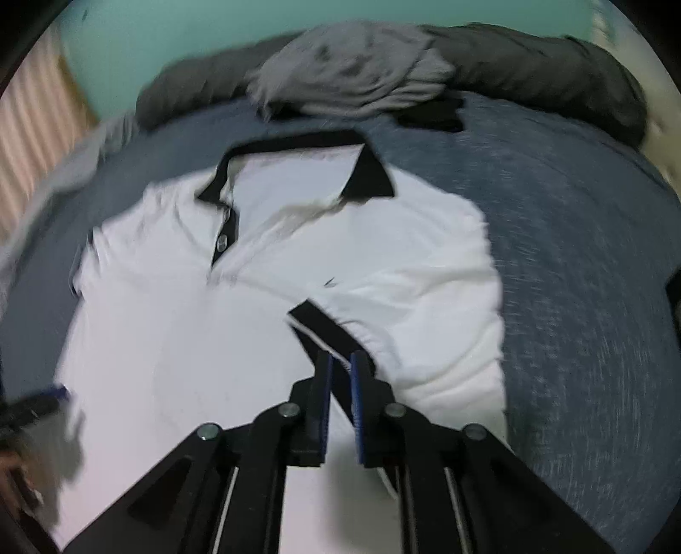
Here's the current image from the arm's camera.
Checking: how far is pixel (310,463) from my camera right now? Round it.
Maybe 7 cm.
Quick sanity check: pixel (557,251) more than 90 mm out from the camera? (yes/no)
Yes
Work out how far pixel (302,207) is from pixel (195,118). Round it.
roughly 73 cm
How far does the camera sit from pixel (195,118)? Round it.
Pixel (195,118) sits about 59 cm away.
